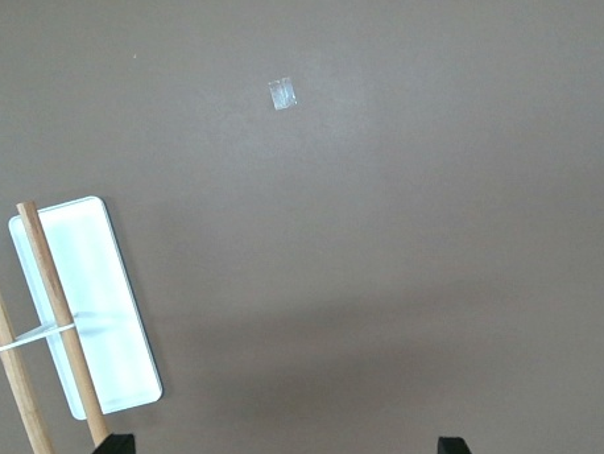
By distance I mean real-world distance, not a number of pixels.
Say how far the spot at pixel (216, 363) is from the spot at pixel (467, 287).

Just about 301 mm.

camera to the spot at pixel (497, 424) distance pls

It's roughly 582 mm from the lens.

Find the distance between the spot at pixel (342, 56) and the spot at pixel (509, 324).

Around 354 mm, point to point.

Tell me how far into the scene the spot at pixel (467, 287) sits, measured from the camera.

The spot at pixel (467, 287) sits about 572 mm away.

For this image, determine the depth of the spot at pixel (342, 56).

559 mm or so.

